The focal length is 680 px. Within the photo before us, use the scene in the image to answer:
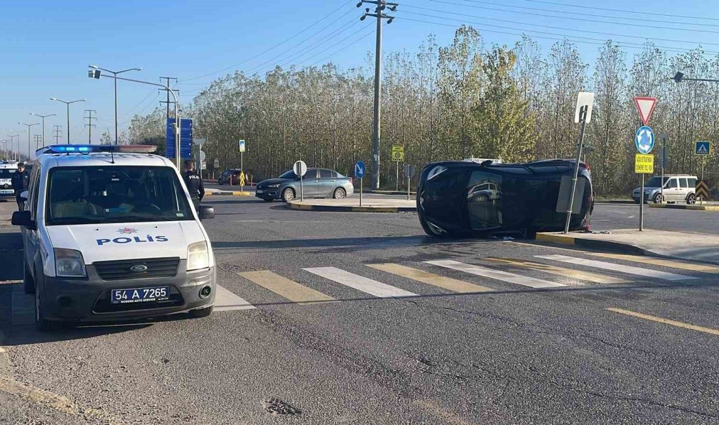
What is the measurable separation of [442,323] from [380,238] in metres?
8.57

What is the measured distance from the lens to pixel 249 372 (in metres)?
5.53

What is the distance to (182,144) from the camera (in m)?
50.6

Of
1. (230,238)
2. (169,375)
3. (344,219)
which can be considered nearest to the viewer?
(169,375)

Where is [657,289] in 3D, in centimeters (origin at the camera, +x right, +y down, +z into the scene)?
(410, 106, 927)

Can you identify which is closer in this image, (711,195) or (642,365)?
(642,365)

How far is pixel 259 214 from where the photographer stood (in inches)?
909

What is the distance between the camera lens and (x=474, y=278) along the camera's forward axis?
399 inches

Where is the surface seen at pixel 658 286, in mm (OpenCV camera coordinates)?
(4226, 1039, 9539)

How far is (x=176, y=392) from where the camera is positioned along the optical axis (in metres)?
5.05

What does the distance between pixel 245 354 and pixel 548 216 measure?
1131 cm

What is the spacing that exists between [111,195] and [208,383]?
10.5 feet

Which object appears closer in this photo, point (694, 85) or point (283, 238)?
point (283, 238)

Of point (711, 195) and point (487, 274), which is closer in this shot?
point (487, 274)

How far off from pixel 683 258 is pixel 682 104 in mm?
43375

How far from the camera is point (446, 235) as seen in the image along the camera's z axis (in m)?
15.9

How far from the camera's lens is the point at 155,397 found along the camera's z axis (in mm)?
4941

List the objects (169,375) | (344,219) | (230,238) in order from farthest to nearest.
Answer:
1. (344,219)
2. (230,238)
3. (169,375)

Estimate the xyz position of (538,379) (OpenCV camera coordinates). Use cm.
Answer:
(142, 132, 534)

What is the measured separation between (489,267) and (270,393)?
6998 millimetres

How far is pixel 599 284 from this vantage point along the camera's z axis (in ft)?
31.9

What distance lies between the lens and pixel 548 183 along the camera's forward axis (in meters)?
15.6

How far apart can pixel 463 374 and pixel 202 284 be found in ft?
9.24
